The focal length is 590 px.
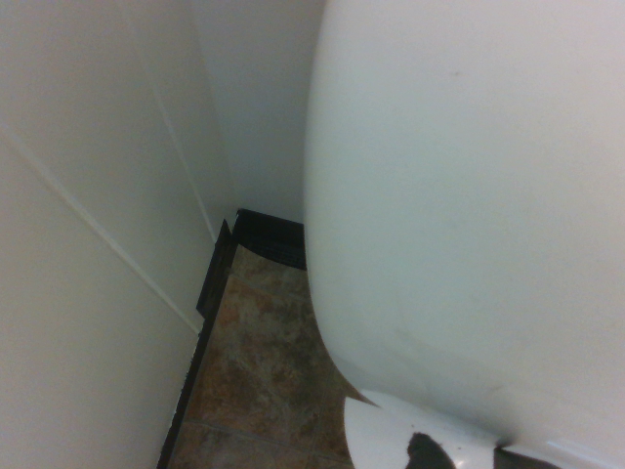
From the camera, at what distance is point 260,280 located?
96.4 cm

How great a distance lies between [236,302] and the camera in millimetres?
950

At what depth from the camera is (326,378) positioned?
36.06 inches

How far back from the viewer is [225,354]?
92.1cm

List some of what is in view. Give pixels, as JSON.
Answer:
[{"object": "brown tiled floor", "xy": [264, 332]}]

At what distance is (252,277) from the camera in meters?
0.965
